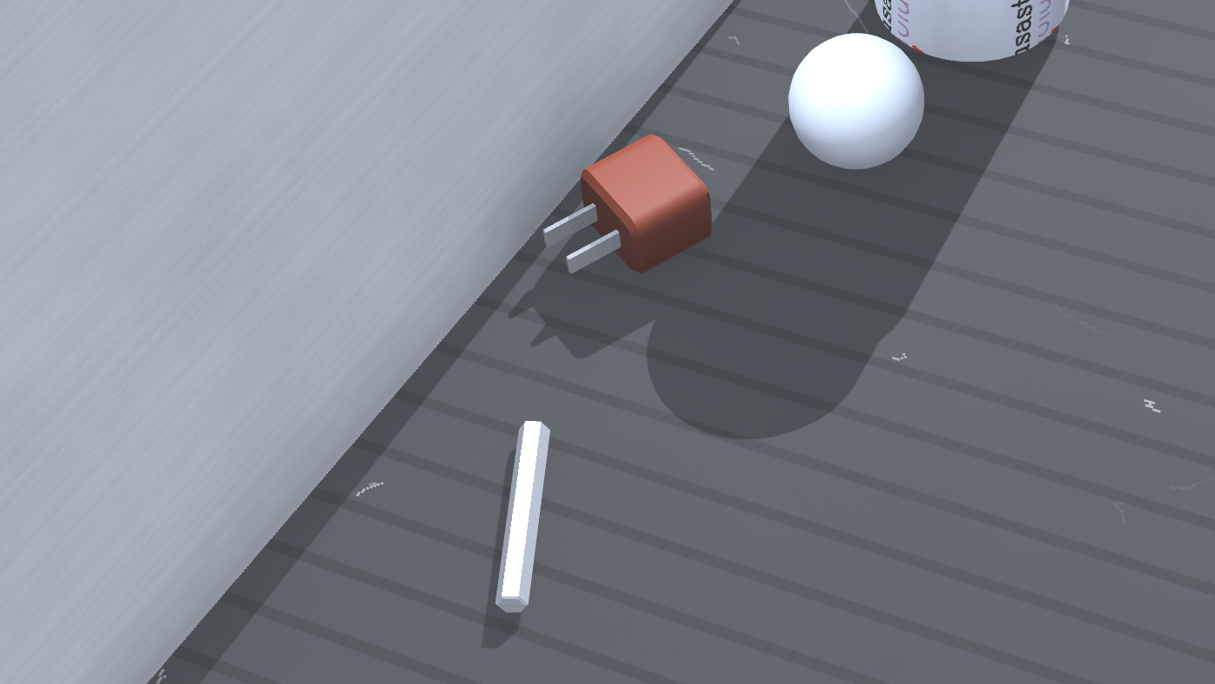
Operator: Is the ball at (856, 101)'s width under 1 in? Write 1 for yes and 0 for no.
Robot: 0
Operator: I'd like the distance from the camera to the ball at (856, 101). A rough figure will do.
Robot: 28 in.
